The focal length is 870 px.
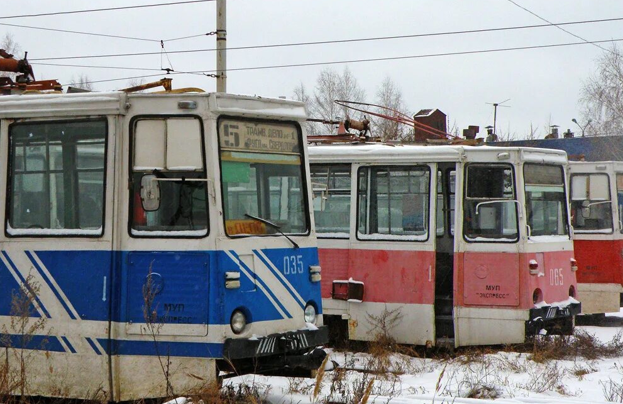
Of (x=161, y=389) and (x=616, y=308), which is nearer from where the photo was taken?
(x=161, y=389)

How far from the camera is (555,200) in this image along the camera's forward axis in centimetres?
1202

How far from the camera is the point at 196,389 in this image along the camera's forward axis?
24.2 feet

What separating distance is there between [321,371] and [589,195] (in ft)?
34.6

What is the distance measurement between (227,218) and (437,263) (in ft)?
16.1

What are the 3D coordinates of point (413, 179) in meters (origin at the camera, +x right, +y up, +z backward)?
(1.37, 0.30, -11.60)

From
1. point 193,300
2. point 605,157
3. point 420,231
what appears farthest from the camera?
point 605,157

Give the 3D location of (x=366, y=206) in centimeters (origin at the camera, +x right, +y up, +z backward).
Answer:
(74, -6, -1183)

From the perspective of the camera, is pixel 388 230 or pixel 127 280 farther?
pixel 388 230

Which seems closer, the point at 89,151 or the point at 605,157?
the point at 89,151

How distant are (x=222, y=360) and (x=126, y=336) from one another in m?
0.86

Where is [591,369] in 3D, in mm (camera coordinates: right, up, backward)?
(3240, -1941, -10064)

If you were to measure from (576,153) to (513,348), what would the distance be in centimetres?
3507

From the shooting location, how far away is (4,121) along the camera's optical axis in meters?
8.09

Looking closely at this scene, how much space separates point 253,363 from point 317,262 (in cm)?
125

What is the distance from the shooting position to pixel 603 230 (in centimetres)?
1474

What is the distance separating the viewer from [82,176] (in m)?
7.81

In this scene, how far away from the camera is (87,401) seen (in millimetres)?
7495

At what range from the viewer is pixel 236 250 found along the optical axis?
7.59 m

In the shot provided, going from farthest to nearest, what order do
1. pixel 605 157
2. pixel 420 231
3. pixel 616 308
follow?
pixel 605 157, pixel 616 308, pixel 420 231

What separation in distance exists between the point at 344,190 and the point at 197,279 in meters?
4.87

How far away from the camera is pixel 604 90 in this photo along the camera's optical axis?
4186 cm

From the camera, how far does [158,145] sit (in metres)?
7.67
